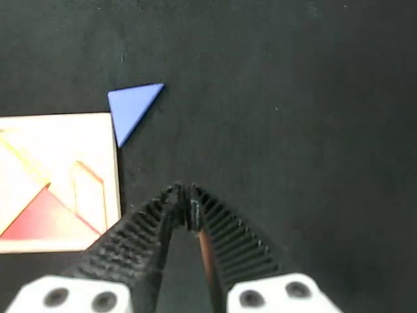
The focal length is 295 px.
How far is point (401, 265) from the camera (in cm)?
27.1
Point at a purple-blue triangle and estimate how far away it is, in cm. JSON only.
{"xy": [130, 106], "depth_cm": 25.5}
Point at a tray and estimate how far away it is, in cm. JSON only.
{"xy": [39, 133], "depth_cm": 26.6}
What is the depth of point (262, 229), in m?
0.27
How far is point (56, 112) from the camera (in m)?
0.27
